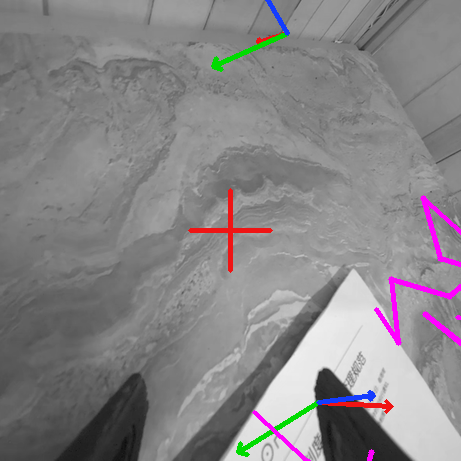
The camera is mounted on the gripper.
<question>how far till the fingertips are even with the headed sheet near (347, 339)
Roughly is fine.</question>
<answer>~71 millimeters</answer>
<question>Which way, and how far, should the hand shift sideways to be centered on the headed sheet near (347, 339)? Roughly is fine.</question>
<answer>right 85 millimeters</answer>
